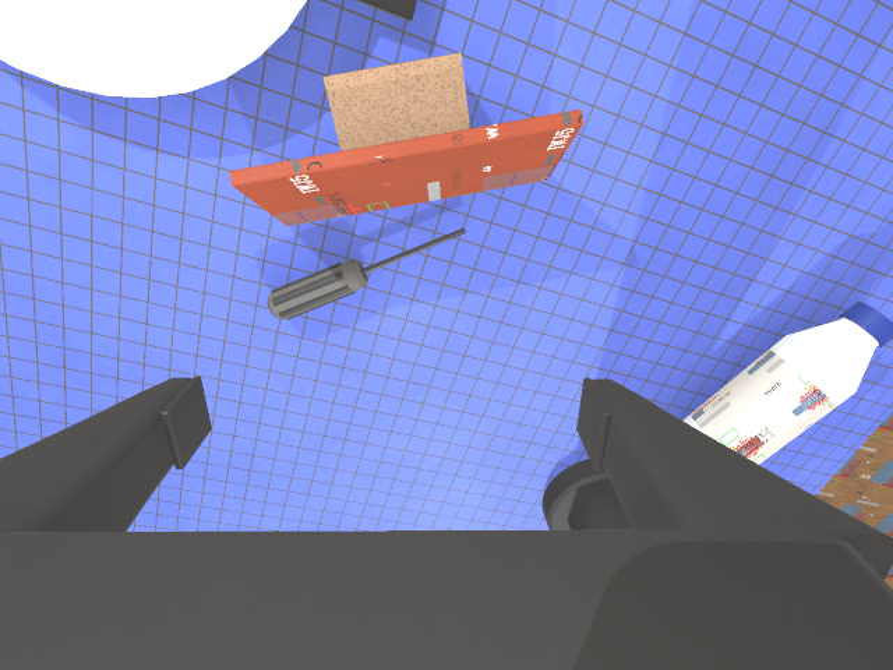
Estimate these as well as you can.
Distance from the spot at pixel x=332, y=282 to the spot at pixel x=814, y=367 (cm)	31 cm
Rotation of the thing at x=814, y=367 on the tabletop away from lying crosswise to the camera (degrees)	51 degrees
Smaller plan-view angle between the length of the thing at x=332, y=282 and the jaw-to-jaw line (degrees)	22 degrees
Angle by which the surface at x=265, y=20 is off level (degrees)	30 degrees
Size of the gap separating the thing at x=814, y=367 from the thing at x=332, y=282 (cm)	22 cm
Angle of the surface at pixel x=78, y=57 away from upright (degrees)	60 degrees
